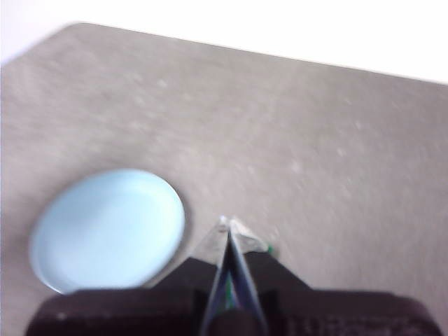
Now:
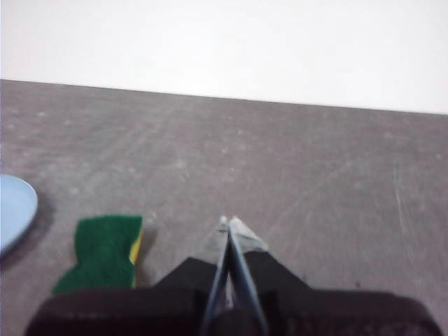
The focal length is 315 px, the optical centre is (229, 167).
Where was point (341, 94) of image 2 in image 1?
out of view
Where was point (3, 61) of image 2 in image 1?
[118, 10]
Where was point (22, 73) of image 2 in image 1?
[136, 23]
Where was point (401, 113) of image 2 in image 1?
out of view
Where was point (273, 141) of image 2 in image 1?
[395, 143]
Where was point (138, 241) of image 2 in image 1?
hidden
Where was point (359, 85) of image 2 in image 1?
out of view
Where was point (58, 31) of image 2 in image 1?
out of view
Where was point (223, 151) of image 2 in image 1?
[340, 153]
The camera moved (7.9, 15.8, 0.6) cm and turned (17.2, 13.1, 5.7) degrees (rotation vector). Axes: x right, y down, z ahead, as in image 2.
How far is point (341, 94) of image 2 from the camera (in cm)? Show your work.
Same point in image 1: out of view, so can't triangulate
Estimated depth: about 74.4 cm
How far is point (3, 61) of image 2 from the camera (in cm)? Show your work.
Same point in image 1: (118, 10)
Lens distortion: small
Without the rotation = (118, 10) rotated by (-17.2, -13.1, -5.7) degrees = (33, 120)
Disparity in y = 120 - 61 = 59 px
Pixels from centre = 120 - 167 = -47 px
Depth = (focal length * move down - pixels from centre * move ahead) / disparity = (315 * 15.8 - (-47) * 0.6) / 59 = (4977 - (-28.2)) / 59 = 5005.2 / 59 = 84.8 cm
